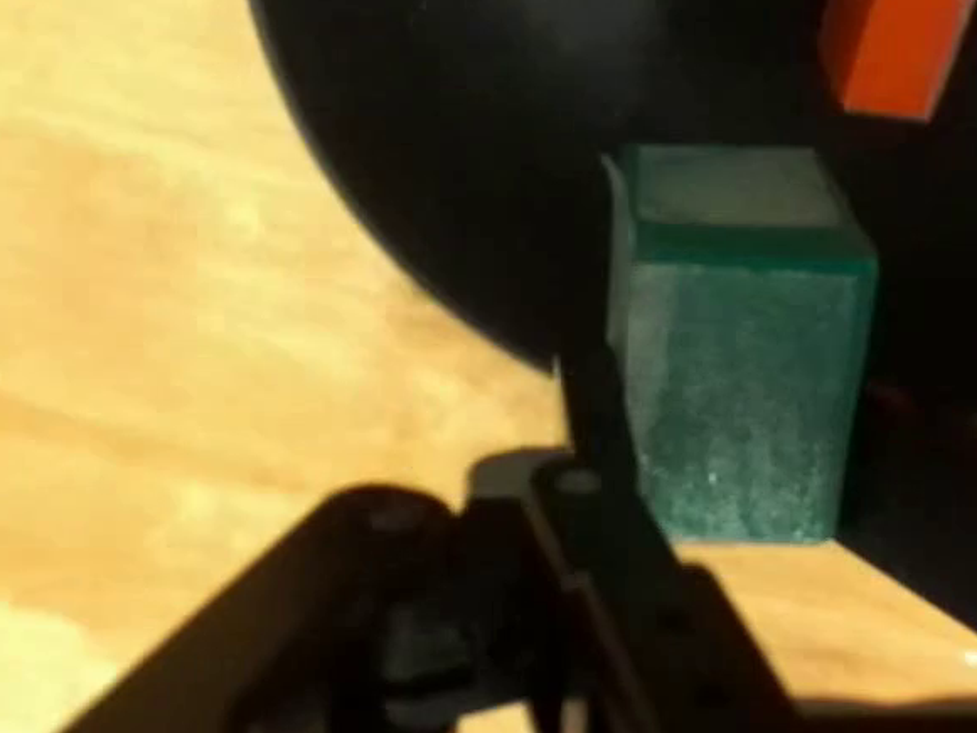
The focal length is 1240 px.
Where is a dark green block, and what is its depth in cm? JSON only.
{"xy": [743, 388], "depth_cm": 15.1}
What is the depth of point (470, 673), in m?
0.120
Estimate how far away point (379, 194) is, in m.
0.193
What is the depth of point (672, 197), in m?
0.161
